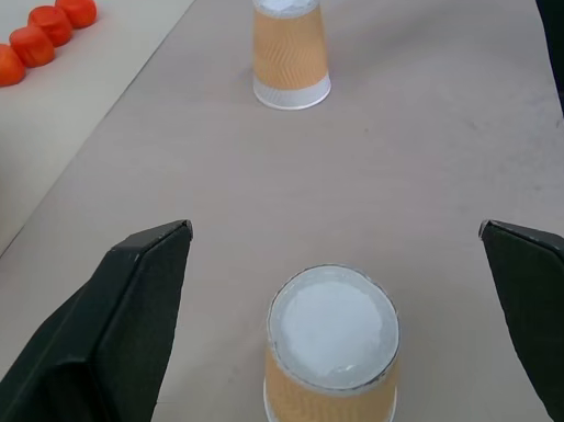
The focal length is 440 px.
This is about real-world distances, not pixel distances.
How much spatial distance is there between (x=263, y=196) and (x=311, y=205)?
0.118ft

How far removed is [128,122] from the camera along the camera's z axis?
39.0 centimetres

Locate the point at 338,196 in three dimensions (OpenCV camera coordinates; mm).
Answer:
(41, -10, 314)

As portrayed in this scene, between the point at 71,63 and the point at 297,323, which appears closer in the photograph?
the point at 297,323

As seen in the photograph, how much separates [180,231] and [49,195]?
289mm

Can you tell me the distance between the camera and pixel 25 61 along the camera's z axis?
0.449 meters

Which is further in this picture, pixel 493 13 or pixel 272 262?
pixel 493 13

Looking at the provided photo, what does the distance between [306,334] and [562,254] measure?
0.357 ft

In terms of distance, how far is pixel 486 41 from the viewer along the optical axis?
1.413 ft

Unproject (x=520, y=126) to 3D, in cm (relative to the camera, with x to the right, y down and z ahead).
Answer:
(19.6, -7.0, 34.7)

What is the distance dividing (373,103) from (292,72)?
0.077m

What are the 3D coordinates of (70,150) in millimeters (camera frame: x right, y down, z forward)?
(-178, -51, 370)

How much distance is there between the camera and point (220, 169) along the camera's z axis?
13.45 inches

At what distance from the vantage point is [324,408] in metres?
0.169

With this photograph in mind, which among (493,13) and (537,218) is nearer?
(537,218)

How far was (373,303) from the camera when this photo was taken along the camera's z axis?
0.172 m

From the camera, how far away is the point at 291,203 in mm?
314

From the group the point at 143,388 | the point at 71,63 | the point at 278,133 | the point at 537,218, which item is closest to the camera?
the point at 143,388

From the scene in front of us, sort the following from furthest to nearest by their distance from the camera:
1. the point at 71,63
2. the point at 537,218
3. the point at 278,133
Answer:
1. the point at 71,63
2. the point at 278,133
3. the point at 537,218

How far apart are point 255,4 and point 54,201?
0.722 ft

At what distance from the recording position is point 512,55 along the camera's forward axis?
0.411m

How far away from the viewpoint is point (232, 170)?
0.340 metres

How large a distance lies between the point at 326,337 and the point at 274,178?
0.183 m
